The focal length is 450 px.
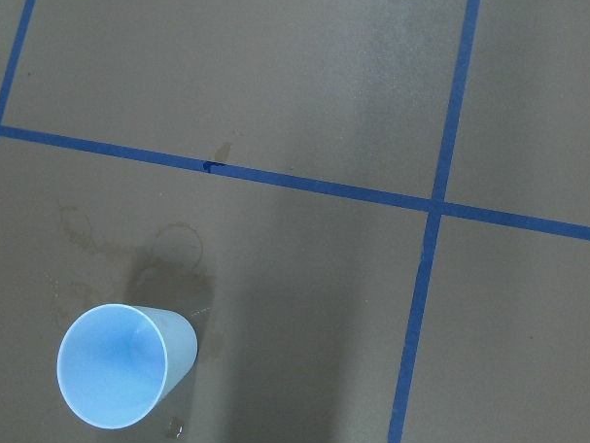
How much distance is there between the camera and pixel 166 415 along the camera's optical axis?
1.185ft

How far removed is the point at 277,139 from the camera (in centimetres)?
37.2

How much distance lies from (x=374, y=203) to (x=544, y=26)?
193 mm

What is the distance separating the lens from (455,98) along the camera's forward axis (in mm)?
356

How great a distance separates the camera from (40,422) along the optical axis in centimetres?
37.3

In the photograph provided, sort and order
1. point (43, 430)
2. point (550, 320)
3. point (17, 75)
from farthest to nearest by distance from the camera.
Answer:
1. point (17, 75)
2. point (43, 430)
3. point (550, 320)

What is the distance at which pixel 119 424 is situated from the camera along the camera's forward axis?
0.28 meters

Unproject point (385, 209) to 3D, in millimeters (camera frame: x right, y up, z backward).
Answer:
(71, 10, -355)

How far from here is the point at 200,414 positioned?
0.36 meters

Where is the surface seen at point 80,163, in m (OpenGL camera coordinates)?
(-0.189, 0.051, -0.393)

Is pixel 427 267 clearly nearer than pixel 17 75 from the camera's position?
Yes

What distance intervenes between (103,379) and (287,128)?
23.7 cm

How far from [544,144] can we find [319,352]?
0.24 m

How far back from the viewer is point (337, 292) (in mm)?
353

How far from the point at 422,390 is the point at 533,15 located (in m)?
0.30

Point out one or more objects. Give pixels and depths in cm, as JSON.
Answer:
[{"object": "cup", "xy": [114, 378], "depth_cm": 33.3}]

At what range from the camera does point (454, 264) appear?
13.52 inches

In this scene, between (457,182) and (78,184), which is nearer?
(457,182)
